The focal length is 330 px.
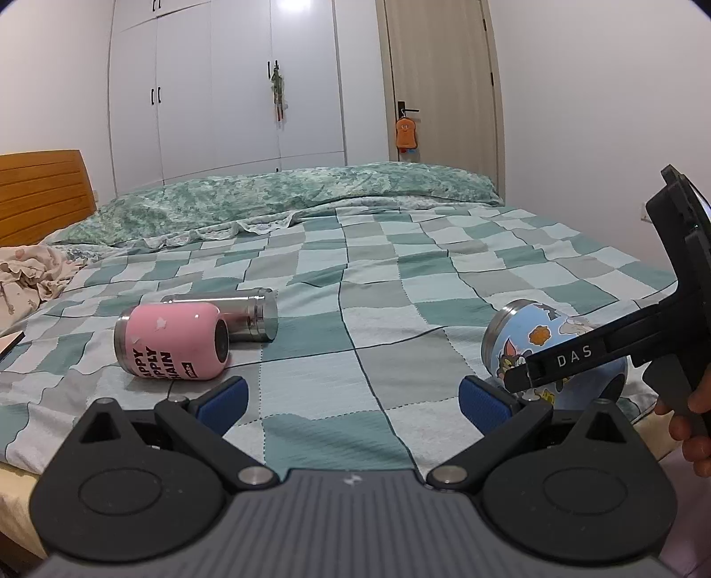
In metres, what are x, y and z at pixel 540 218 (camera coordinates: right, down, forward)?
(0.532, -0.221, 0.836)

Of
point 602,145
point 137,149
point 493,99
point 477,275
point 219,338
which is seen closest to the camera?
point 219,338

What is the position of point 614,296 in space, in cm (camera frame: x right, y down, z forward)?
(39.1, 0.1, 39.2)

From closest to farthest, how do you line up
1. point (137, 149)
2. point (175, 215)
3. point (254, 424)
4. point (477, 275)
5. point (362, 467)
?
point (362, 467) < point (254, 424) < point (477, 275) < point (175, 215) < point (137, 149)

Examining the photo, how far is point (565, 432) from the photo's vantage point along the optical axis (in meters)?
0.082

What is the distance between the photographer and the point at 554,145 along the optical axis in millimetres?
1690

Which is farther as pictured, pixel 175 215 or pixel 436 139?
pixel 436 139

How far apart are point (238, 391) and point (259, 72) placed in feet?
7.633

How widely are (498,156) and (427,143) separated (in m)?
0.594

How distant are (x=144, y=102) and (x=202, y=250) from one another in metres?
1.885

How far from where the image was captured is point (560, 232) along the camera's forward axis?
70.1cm

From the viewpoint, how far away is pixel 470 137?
2152mm

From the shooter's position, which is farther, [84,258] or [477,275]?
[84,258]

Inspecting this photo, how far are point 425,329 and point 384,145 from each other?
79.99 inches

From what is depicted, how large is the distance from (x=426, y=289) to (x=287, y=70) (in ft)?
6.758

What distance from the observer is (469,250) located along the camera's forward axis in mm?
649

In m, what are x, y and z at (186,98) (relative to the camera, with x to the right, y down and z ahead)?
(-1.156, -1.344, 1.767)

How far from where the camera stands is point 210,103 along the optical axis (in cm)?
181.4

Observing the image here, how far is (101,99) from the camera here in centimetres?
155.2

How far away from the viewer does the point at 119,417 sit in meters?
0.071

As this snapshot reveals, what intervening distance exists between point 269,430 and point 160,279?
0.564m

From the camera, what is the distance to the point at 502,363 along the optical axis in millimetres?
240

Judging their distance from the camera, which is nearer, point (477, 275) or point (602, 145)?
point (477, 275)
